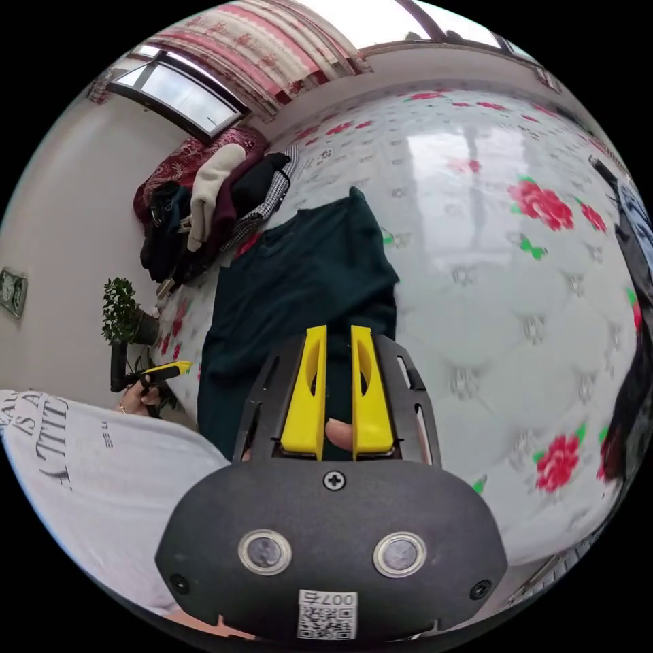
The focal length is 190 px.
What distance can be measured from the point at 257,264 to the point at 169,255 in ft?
1.45

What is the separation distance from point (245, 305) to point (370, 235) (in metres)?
0.28

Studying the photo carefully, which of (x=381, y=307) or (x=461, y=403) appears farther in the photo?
(x=381, y=307)

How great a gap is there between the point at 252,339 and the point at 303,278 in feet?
0.47

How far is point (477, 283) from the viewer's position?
0.18 meters

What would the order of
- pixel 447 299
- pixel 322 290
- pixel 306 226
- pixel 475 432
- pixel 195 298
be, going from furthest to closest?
pixel 195 298, pixel 306 226, pixel 322 290, pixel 447 299, pixel 475 432

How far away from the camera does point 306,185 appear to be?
18.16 inches

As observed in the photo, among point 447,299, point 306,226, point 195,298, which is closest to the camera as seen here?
point 447,299

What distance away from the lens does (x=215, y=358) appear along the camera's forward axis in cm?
40.0

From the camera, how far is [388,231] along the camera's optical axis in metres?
0.27

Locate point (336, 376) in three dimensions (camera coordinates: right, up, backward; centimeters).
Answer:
(1.0, -5.4, -23.9)

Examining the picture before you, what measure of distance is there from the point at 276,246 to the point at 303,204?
0.475ft

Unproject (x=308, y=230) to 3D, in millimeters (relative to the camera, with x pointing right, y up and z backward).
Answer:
(-41, 211, -357)

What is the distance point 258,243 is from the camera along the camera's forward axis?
17.85 inches

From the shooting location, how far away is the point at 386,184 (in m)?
0.30

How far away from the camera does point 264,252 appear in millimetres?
421

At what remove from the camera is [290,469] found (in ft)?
0.15

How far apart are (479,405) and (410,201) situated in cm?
31.8

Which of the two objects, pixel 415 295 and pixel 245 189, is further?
pixel 245 189

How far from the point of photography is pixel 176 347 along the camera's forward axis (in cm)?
61.6

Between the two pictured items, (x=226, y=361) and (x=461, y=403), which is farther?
(x=226, y=361)

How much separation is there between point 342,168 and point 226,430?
0.69 m

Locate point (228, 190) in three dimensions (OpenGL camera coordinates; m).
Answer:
(-0.286, 0.406, -0.410)
